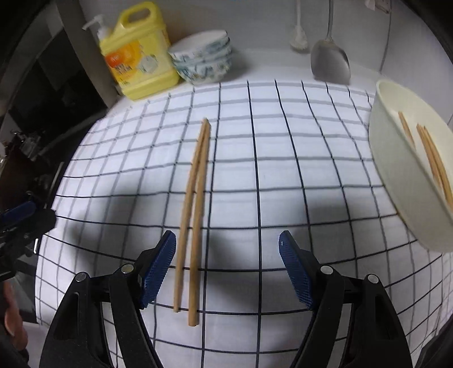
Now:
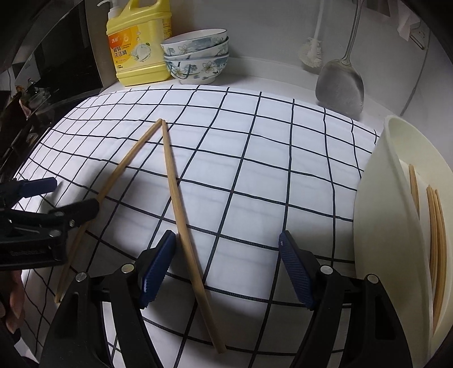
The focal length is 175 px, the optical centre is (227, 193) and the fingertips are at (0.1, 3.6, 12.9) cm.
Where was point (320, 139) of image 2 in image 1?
[332, 110]
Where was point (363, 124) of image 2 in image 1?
[355, 87]
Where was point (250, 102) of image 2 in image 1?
[269, 89]
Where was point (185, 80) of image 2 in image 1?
[201, 81]
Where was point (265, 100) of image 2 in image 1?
[280, 86]
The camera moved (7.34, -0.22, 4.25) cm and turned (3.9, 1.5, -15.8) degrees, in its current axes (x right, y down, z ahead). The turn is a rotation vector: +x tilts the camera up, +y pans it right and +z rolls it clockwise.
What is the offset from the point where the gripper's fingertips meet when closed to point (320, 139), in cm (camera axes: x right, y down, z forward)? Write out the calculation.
Match in image 1: (332, 110)
Lens distortion: too large to triangulate
Estimated depth ≈ 18.6 cm
Right of the camera ≈ 11.5 cm
Down from the camera ≈ -6.6 cm
From the fingertips = (right, down, depth) − fingertips = (11.5, -6.6, 18.6) − (0.1, 3.6, 12.9) = (11.4, -10.2, 5.7) cm
Between the fingers? no
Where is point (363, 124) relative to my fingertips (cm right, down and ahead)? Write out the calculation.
Match in image 1: (355, 87)
Lens distortion: too large to triangulate
Estimated depth ≈ 19.1 cm
Right of the camera ≈ 20.8 cm
Down from the camera ≈ -10.5 cm
From the fingertips = (right, down, depth) − fingertips = (20.8, -10.5, 19.1) − (0.1, 3.6, 12.9) = (20.7, -14.1, 6.2) cm
Between the fingers? no
